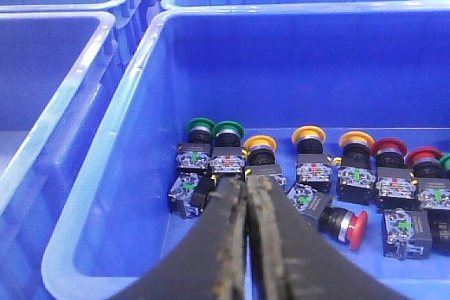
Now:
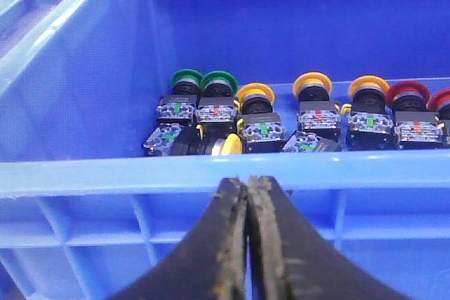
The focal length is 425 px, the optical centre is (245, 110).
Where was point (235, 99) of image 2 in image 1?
[243, 149]
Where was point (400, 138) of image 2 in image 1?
[380, 193]
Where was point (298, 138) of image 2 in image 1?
[297, 190]
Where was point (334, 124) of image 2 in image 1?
[327, 177]
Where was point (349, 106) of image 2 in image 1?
[339, 159]
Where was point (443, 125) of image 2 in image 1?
[416, 182]
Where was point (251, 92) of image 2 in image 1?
[257, 142]
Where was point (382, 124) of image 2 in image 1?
[366, 178]
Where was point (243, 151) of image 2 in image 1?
hidden
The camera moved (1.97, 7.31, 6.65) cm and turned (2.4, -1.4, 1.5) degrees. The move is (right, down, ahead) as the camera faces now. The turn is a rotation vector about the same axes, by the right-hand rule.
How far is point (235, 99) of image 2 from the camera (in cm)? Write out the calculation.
In image 1: (243, 149)
Lens distortion: small
Corrected for the turn = (243, 149) rotated by (-2.4, 1.4, -1.5) degrees = (255, 167)
Disparity in y = 167 - 99 = 68 px
Pixels from centre = 167 - 110 = 57 px
Depth = (focal length * move down - pixels from centre * move ahead) / disparity = (425 * 7.31 - 57 * 6.65) / 68 = (3106.75 - 379.05) / 68 = 2727.7 / 68 = 40.1 cm
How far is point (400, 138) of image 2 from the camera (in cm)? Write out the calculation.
In image 1: (380, 193)
Lens distortion: small
Corrected for the turn = (380, 193) rotated by (-2.4, 1.4, -1.5) degrees = (395, 209)
Disparity in y = 209 - 138 = 71 px
Pixels from centre = 209 - 110 = 99 px
Depth = (focal length * move down - pixels from centre * move ahead) / disparity = (425 * 7.31 - 99 * 6.65) / 71 = (3106.75 - 658.35) / 71 = 2448.4 / 71 = 34.5 cm
